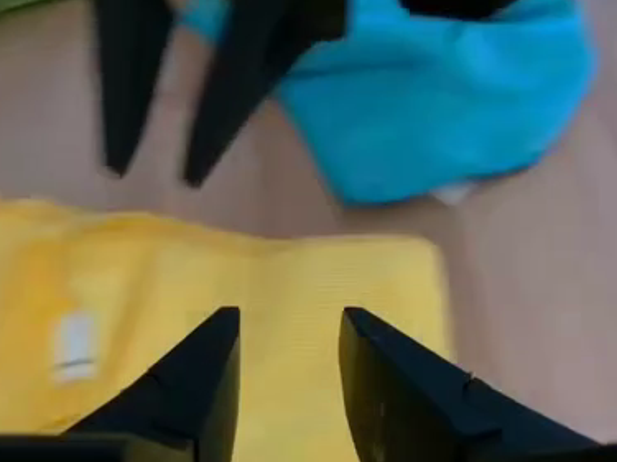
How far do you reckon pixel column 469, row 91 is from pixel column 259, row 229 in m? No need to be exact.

0.13 m.

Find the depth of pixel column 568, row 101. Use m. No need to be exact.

0.30 m.

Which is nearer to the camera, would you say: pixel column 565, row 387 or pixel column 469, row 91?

Pixel column 565, row 387.

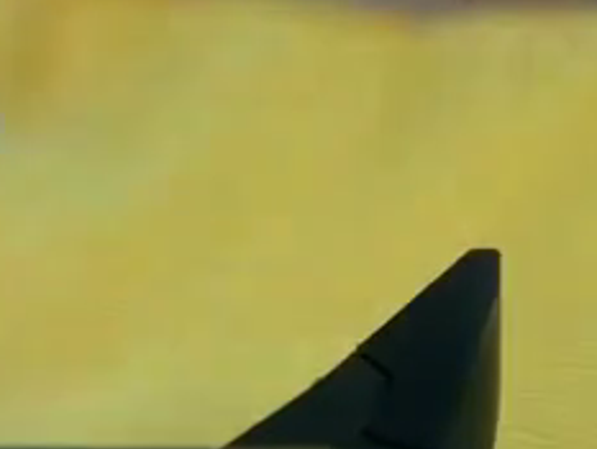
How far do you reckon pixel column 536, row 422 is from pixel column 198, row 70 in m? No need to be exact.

0.12 m.

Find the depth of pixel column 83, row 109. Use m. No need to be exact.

0.21 m.

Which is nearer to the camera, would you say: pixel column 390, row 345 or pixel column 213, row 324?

Pixel column 390, row 345.

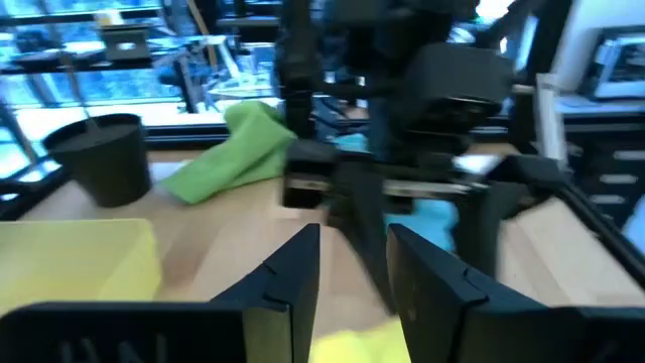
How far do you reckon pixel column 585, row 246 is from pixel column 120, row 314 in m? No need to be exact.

0.42 m.

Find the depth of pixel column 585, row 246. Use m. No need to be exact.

0.33 m.

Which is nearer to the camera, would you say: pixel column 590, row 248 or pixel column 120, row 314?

Pixel column 120, row 314.

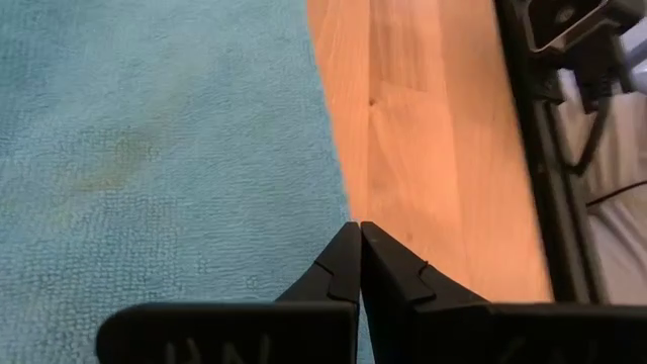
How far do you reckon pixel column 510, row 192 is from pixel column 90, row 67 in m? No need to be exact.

0.20 m.

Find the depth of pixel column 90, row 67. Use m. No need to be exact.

0.13 m.

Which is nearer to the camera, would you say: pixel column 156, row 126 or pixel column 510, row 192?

Pixel column 156, row 126.

